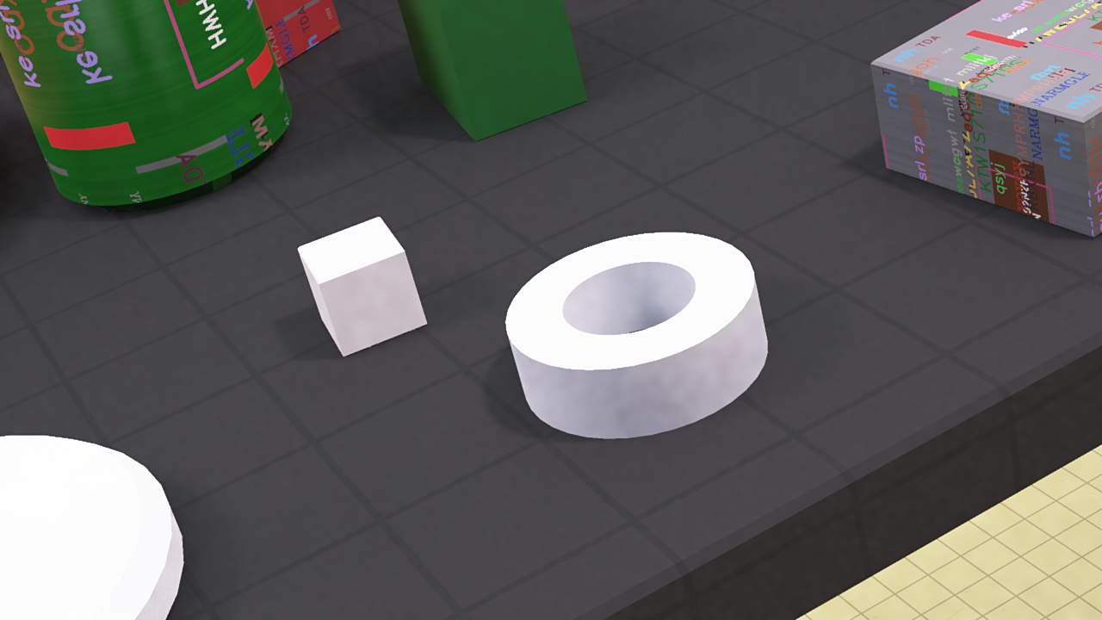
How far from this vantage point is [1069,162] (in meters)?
0.43

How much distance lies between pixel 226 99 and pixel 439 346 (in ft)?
0.48

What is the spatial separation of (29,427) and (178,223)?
10.7 cm

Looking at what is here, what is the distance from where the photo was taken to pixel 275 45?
65.2 centimetres

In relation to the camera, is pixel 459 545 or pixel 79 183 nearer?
pixel 459 545

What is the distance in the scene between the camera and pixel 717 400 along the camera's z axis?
16.04 inches

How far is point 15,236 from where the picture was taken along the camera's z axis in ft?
1.91

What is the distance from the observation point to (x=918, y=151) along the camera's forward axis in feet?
1.55

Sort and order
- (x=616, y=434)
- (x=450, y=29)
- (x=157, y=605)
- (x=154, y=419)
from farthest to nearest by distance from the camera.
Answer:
1. (x=450, y=29)
2. (x=154, y=419)
3. (x=616, y=434)
4. (x=157, y=605)

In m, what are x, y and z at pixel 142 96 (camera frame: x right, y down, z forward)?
(-0.124, -0.065, 0.549)

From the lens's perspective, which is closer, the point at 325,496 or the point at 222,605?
the point at 222,605

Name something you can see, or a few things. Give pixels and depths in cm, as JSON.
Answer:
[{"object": "cube", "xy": [362, 286], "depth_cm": 46.0}]

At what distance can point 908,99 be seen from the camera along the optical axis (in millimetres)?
464

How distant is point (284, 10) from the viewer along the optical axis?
65.2 centimetres

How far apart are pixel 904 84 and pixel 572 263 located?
9.9 centimetres

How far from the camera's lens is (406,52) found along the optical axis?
2.102 feet

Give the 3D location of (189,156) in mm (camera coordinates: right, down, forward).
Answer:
(-112, -48, 562)

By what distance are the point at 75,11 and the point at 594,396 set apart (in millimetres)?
227
